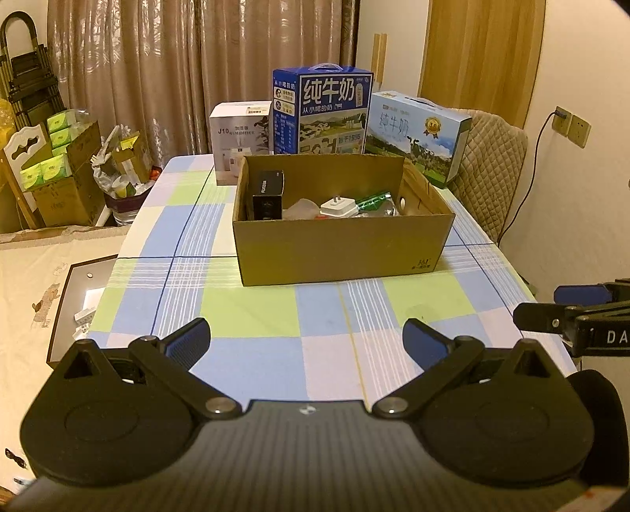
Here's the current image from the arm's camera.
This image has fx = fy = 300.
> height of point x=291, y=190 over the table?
0.049m.
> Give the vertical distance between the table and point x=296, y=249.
0.073m.
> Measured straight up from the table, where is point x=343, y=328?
0.000m.
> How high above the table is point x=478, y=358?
0.277m.
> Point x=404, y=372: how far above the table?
0.000m.
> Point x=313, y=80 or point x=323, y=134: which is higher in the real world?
Point x=313, y=80.
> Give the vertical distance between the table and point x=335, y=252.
0.065m.
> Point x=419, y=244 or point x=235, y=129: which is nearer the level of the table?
Point x=419, y=244.
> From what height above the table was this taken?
0.350m.
